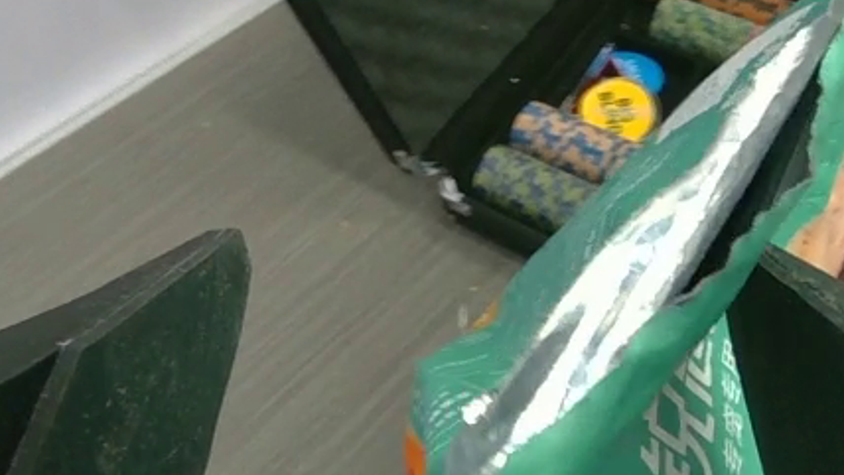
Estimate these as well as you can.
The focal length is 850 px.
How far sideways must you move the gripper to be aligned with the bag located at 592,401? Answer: right by 1.4 centimetres
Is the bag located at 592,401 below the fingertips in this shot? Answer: yes
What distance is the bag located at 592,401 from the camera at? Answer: 10.1 centimetres
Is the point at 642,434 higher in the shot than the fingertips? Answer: no
